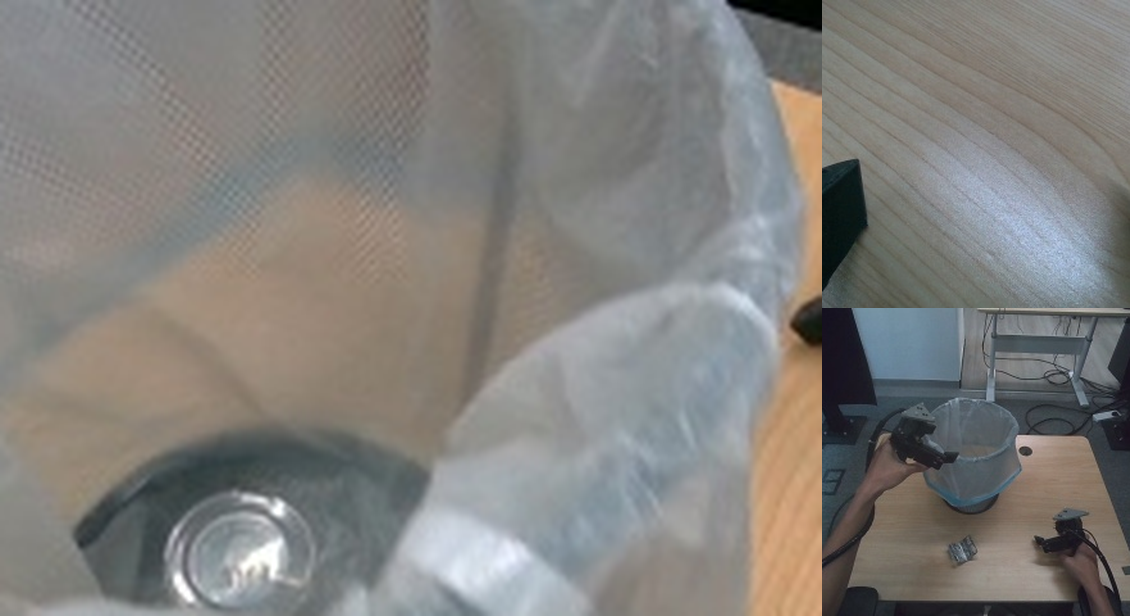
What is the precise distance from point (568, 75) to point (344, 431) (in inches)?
8.79

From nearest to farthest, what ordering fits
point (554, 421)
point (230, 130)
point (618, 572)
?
point (618, 572) → point (554, 421) → point (230, 130)

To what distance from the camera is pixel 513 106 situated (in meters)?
0.259

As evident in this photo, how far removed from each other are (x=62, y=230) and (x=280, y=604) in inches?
6.76

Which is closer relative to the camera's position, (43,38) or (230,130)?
(43,38)

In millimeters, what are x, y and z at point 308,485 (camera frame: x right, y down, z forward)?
(-44, 77, 421)

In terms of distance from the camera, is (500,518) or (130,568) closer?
(500,518)

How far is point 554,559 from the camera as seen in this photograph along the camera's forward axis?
0.393 ft

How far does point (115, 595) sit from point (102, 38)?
22.3 centimetres

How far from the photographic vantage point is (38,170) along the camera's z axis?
0.976ft

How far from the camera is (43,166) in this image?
298 millimetres

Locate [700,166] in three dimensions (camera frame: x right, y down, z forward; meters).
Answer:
(0.053, -0.026, 0.189)

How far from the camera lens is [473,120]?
27.9 cm

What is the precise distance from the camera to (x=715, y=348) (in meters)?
0.143

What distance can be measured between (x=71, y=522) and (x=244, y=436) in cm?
8.0

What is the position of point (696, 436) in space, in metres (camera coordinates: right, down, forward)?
(0.038, 0.017, 0.133)

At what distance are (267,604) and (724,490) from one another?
28.9 cm

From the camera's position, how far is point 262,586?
1.287 ft

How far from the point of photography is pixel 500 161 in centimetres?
28.1

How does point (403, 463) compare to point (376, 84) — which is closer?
point (376, 84)

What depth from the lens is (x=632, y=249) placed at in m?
0.220

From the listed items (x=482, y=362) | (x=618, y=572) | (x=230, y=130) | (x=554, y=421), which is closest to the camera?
(x=618, y=572)

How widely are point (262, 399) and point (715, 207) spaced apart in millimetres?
255
